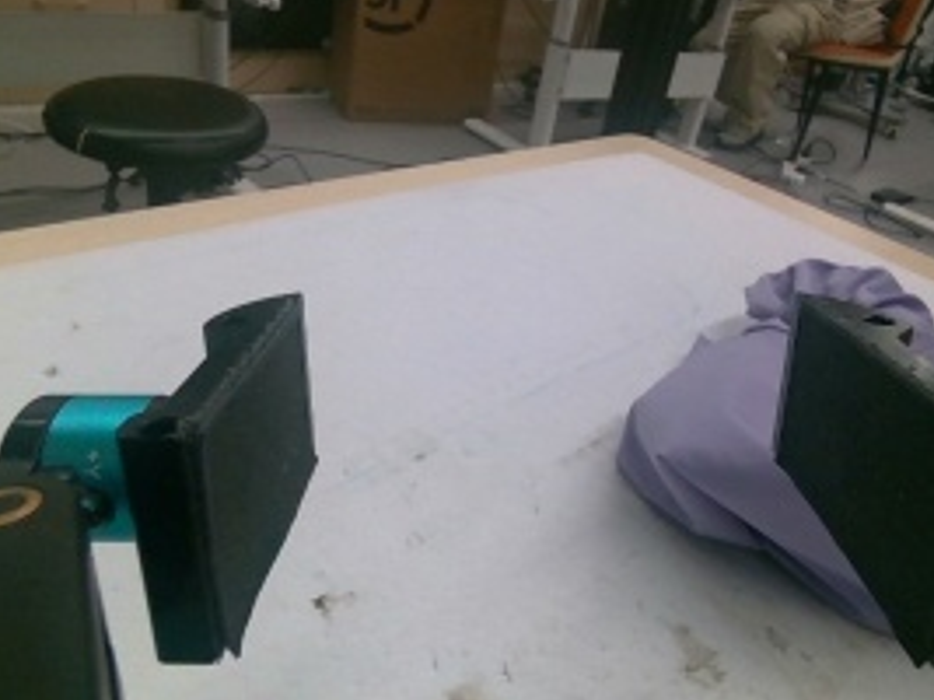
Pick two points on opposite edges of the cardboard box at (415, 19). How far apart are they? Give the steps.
Physical size ≈ 54.2 cm
Opposite edges: (338, 12), (499, 27)
Apparent size = √((499 − 338)² + (27 − 12)²) = 162 px
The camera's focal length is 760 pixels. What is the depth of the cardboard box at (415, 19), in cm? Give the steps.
Depth = focal length × physical size ÷ apparent size = 760 × 54.2 ÷ 162 = 254.3 cm
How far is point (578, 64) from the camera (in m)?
2.29
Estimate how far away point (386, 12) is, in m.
2.43
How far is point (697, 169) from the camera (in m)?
0.67
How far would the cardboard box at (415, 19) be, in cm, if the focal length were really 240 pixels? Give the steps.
Depth = focal length × physical size ÷ apparent size = 240 × 54.2 ÷ 162 = 80.3 cm
